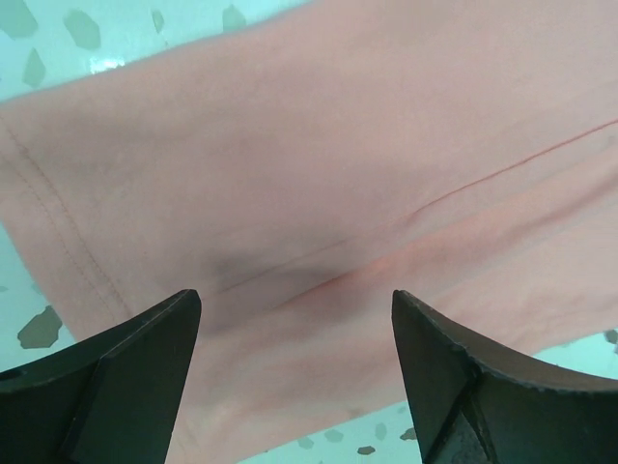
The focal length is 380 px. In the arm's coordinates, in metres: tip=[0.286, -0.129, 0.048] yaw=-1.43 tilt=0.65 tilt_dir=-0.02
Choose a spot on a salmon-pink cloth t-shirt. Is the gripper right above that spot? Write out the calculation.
Salmon-pink cloth t-shirt: at (316, 161)
Going straight down, the gripper lands at: (287, 269)
Offset right in the image ≈ 0.014 m
Offset up in the image ≈ 0.053 m
Image right, in the arm's axes = (cos(yaw), sin(yaw)) = (cos(-1.43), sin(-1.43)) = (0.140, -0.990)
Image up, in the arm's axes = (-sin(yaw), cos(yaw)) = (0.990, 0.140)
Move = offset right * image right + offset up * image up = 0.014 * (0.140, -0.990) + 0.053 * (0.990, 0.140) = (0.054, -0.006) m
New position = tip + move = (0.286, -0.129) + (0.054, -0.006) = (0.340, -0.135) m
Distance to move = sqrt(0.054^2 + (-0.006)^2) = 0.054 m
Lined up (within 0.02 m)? 0.054 >= 0.02, so no
